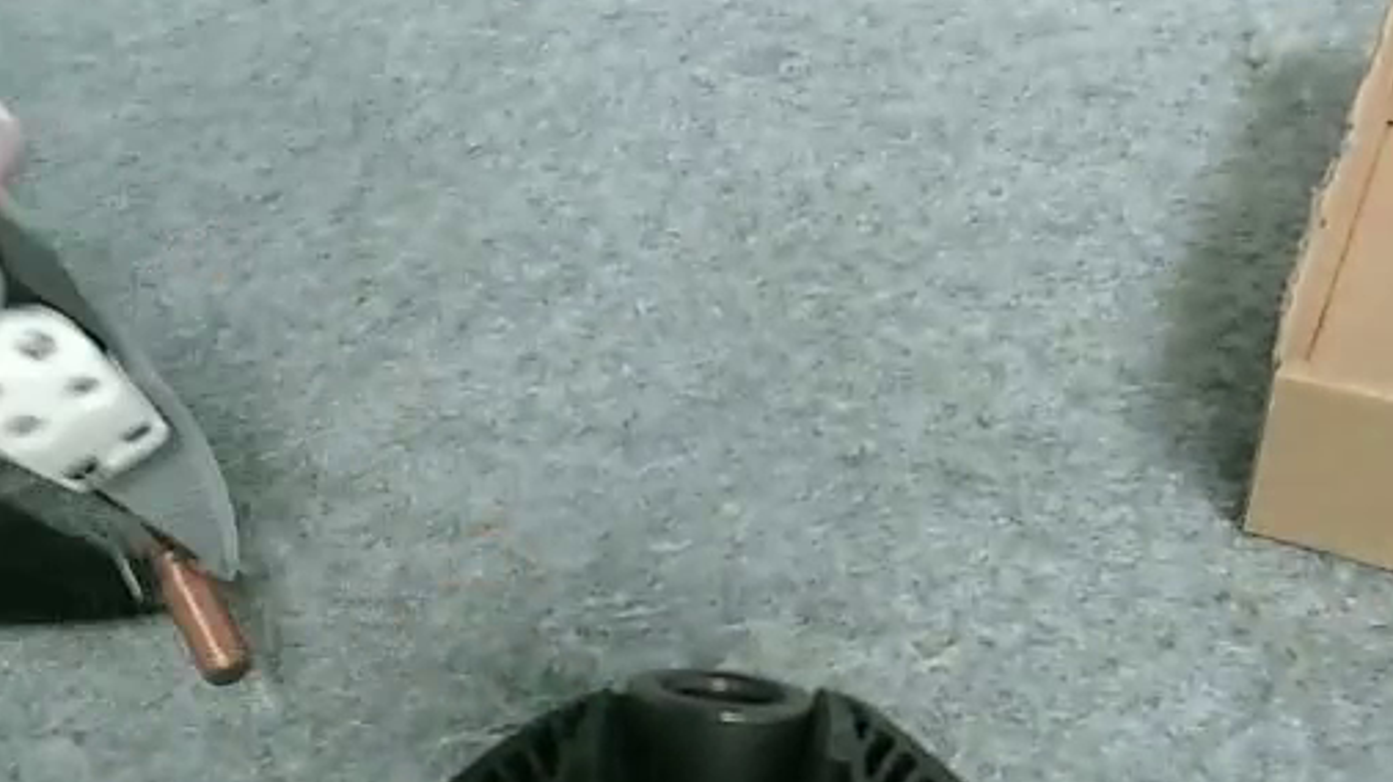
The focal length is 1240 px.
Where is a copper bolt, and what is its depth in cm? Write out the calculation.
Pixel: (199, 609)
Edge pixels: (167, 546), (235, 681)
Size in the image = sqrt((235 - 167)^2 + (681 - 546)^2) = 151 px
Real size: about 2.9 cm
Distance from the camera = focal length * real size / size in the image = 1240 * 2.9 / 151 = 23.8 cm
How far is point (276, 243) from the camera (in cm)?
39.3
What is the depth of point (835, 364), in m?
0.317
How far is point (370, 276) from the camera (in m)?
0.373
